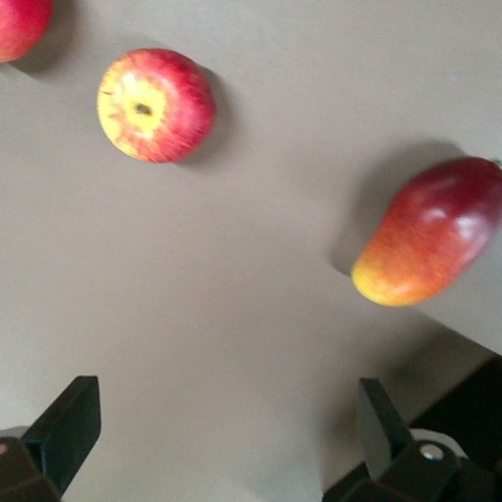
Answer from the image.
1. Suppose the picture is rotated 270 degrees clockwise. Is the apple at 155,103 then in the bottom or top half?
Bottom
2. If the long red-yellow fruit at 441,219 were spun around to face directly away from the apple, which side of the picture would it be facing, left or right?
Right
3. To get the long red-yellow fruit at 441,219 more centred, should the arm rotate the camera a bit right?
Yes
